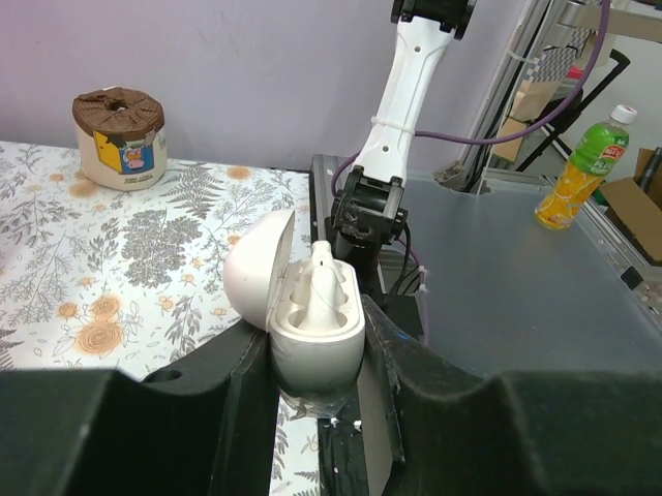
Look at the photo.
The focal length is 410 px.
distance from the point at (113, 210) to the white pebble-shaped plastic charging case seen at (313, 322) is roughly 0.578 m
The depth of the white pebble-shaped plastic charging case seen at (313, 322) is 0.098 m.
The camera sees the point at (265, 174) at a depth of 0.716 m.
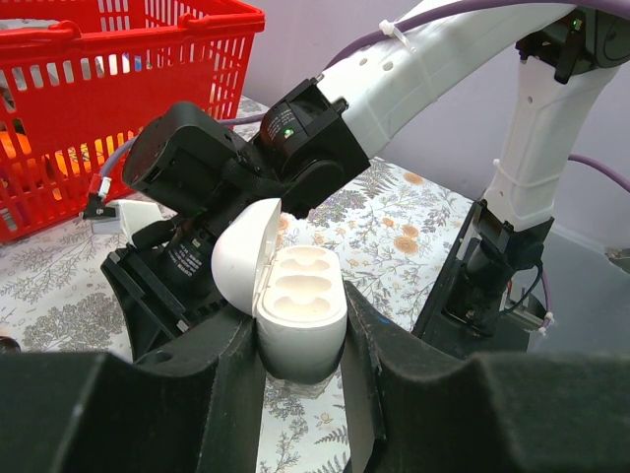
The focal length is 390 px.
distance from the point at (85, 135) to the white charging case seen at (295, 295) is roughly 0.453 m
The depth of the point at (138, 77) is 0.459 m.
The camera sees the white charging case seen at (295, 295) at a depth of 0.106 m.
